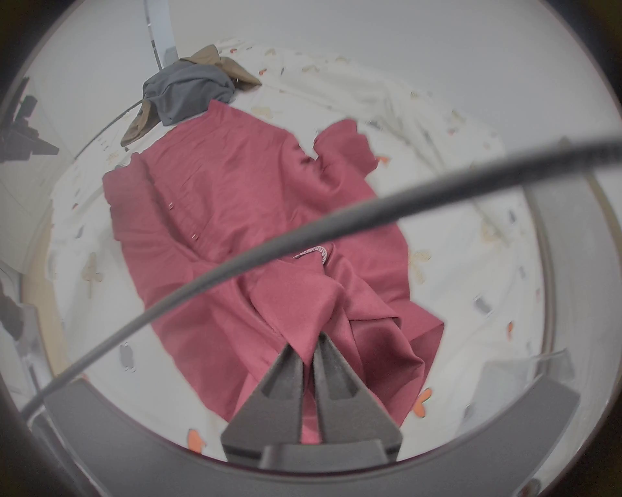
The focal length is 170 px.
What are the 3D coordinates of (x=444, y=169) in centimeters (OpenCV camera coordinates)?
(29.9, -17.7, 29.1)

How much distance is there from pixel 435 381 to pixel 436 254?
0.619 feet

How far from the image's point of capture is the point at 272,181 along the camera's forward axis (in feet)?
0.785

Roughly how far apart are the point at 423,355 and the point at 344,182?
22.0 cm

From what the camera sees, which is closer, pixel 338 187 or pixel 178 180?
pixel 338 187

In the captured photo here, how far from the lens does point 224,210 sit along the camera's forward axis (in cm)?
20.4

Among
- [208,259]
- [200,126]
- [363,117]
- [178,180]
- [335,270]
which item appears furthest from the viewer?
[363,117]

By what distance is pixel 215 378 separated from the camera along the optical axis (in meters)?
0.130

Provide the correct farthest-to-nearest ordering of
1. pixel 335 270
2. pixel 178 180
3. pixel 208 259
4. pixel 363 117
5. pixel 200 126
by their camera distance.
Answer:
pixel 363 117 > pixel 200 126 > pixel 178 180 > pixel 208 259 > pixel 335 270

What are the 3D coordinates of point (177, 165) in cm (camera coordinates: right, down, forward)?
(-25.6, -16.0, 25.0)

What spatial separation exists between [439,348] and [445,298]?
73mm

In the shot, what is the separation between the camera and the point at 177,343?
132 millimetres

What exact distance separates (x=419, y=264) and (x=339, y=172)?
0.174 metres

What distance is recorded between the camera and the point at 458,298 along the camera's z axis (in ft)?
0.668

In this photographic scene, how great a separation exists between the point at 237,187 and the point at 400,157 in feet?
1.118

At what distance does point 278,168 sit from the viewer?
0.803 feet

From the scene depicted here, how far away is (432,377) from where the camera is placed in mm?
157

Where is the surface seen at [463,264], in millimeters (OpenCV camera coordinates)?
(265, 27, 228)

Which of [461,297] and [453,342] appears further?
[461,297]

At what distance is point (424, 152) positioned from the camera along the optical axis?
31.1 centimetres

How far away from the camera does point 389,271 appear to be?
171 mm

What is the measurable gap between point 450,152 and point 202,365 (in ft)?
1.824

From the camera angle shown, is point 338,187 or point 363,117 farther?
point 363,117
